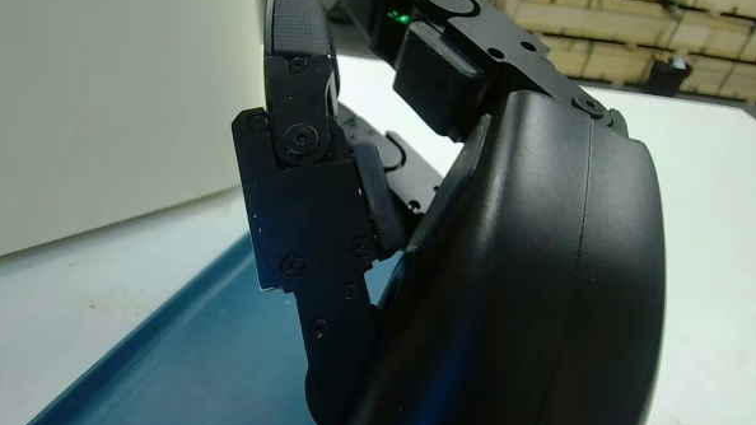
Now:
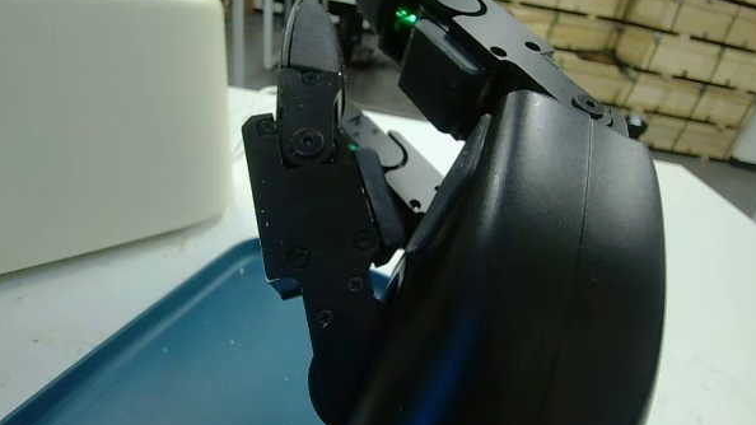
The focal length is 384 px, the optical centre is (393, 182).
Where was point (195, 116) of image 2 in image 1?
[230, 70]
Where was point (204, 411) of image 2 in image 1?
[267, 374]
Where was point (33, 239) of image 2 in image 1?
[79, 206]
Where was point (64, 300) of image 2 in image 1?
[116, 266]
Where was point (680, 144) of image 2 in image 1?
[726, 88]
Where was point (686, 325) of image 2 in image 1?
out of view
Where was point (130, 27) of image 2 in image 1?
out of view
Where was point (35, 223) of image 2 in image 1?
[79, 189]
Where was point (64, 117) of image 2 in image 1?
[96, 76]
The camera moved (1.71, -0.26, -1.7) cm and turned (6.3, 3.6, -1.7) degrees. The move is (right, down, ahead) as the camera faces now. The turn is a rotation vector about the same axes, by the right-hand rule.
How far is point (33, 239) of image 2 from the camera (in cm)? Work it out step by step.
In image 1: (79, 206)
Lens distortion: small
Corrected for the turn = (79, 206) rotated by (-6.3, -3.6, 1.7) degrees = (31, 241)
Shift in x = 31 - 33 = -2 px, too small to triangulate
Depth: about 22.4 cm
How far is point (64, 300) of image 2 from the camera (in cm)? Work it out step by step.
In image 1: (116, 266)
Lens distortion: small
Corrected for the turn = (116, 266) rotated by (-6.3, -3.6, 1.7) degrees = (65, 308)
Shift in y = 308 - 300 = 8 px, too small to triangulate
Depth: about 21.9 cm
